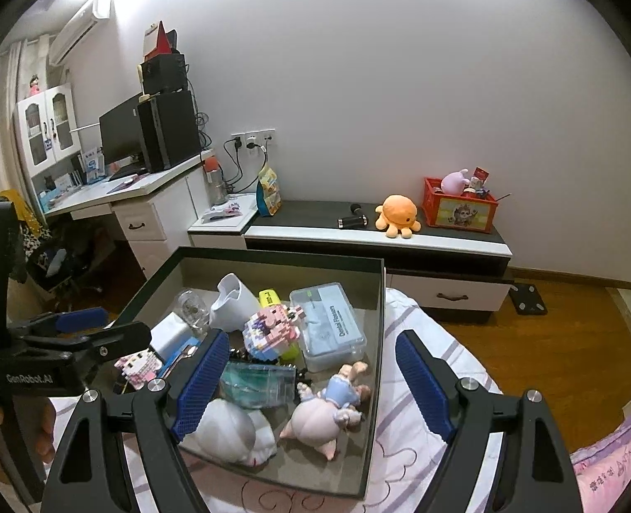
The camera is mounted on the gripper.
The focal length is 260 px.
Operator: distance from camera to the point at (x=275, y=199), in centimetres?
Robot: Roughly 122 centimetres
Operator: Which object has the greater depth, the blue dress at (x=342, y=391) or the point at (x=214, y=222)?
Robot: The point at (x=214, y=222)
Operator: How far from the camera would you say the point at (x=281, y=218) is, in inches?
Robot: Roughly 46 inches
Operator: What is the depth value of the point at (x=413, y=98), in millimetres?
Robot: Roughly 926 millimetres
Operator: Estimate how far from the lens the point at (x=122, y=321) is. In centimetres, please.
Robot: Roughly 22 centimetres
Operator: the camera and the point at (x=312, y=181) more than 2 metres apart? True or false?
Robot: False
